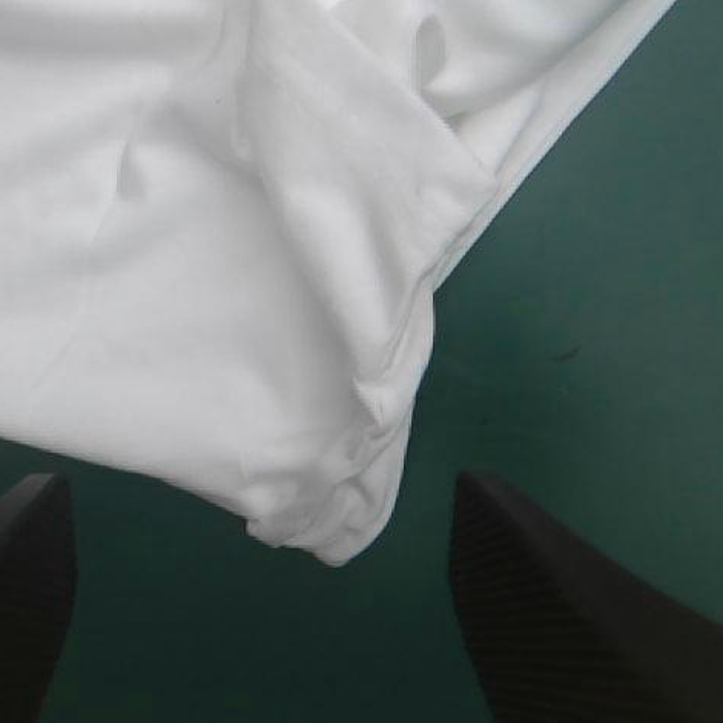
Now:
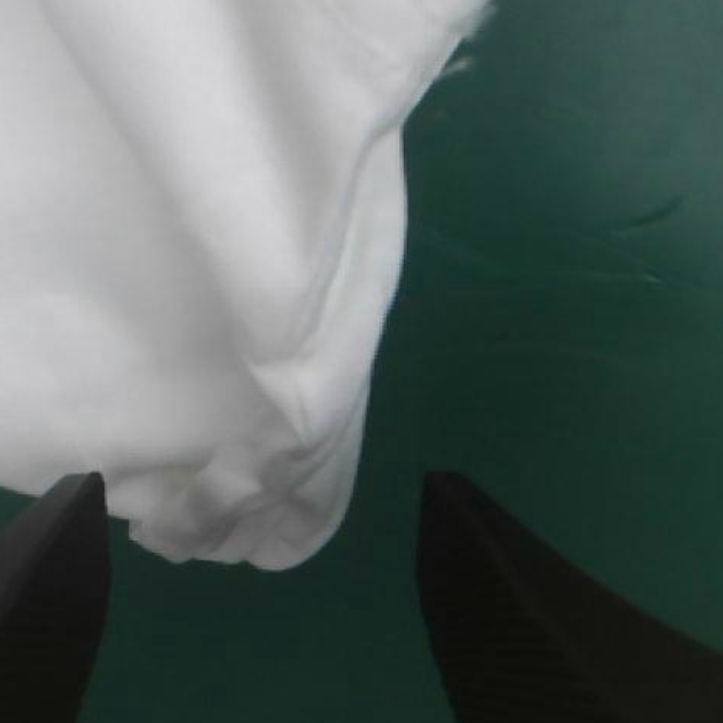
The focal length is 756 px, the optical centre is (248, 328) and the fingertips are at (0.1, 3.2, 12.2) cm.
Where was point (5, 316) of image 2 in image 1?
[197, 381]
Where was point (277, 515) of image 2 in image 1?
[351, 501]
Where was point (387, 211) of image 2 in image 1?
[425, 322]
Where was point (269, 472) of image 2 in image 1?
[357, 449]
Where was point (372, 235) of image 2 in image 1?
[418, 332]
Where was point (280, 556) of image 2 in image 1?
[345, 546]
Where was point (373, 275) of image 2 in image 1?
[418, 349]
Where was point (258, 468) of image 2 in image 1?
[350, 449]
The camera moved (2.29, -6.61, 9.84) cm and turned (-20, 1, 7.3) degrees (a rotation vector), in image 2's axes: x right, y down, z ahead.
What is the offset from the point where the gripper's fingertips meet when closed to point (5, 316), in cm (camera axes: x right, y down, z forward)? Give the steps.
Same point in image 1: (197, 381)
Lens distortion: small
Corrected for the turn = (197, 381) rotated by (20, -1, -7.3) degrees = (172, 119)
Shift in y = 119 − 316 = -197 px
Pixels from centre = 119 − 328 = -209 px
Depth = (focal length × move down − pixels from centre × move ahead) ÷ shift = (756 × (-6.61) − (-209) × 9.84) ÷ (-197) = (-4997.16 − (-2056.56)) ÷ (-197) = -2940.6 ÷ (-197) = 14.9 cm
Right of the camera = (x − centre x) × depth ÷ focal length = (5 − 248) × 14.9 ÷ 756 = -4.8 cm
Down from the camera = (y − centre y) × depth ÷ focal length = (316 − 328) × 14.9 ÷ 756 = -0.2 cm
From the fingertips = (right, down, depth) − fingertips = (-4.8, -0.2, 14.9) − (0.1, 3.2, 12.2) = (-4.9, -3.4, 2.7) cm
Would closing now pinch that exact spot? no
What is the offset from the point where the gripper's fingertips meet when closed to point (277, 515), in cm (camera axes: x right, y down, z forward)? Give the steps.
Same point in image 1: (351, 501)
Lens distortion: small
Corrected for the turn = (351, 501) rotated by (20, -1, -7.3) degrees = (340, 221)
Shift in y = 221 − 515 = -294 px
Pixels from centre = 221 − 328 = -107 px
Depth = (focal length × move down − pixels from centre × move ahead) ÷ shift = (756 × (-6.61) − (-107) × 9.84) ÷ (-294) = (-4997.16 − (-1052.88)) ÷ (-294) = -3944.28 ÷ (-294) = 13.4 cm
Right of the camera = (x − centre x) × depth ÷ focal length = (277 − 248) × 13.4 ÷ 756 = 0.5 cm
Down from the camera = (y − centre y) × depth ÷ focal length = (515 − 328) × 13.4 ÷ 756 = 3.3 cm
From the fingertips = (right, down, depth) − fingertips = (0.5, 3.3, 13.4) − (0.1, 3.2, 12.2) = (0.4, 0.1, 1.2) cm
Would closing now pinch that exact spot? maybe
